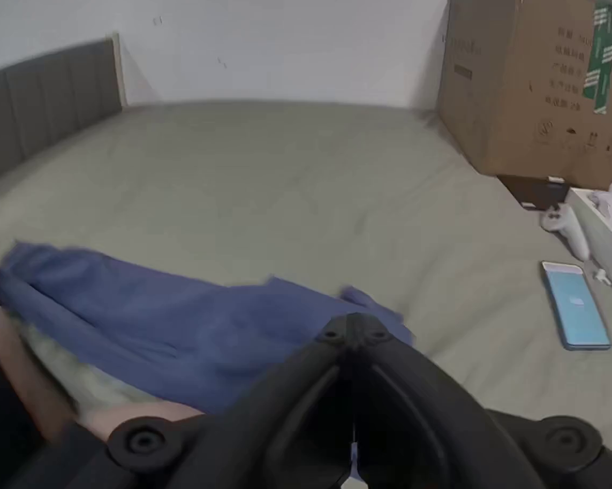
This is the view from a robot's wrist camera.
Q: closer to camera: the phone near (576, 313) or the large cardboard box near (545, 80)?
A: the phone
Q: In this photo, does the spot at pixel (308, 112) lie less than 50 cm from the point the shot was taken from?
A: No
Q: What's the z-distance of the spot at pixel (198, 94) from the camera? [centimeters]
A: It's roughly 124.0 cm from the lens.
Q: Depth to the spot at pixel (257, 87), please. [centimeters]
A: About 118.3 cm.
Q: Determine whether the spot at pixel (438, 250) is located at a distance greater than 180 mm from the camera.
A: Yes
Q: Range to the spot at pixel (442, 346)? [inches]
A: The spot at pixel (442, 346) sits about 12.5 in away.
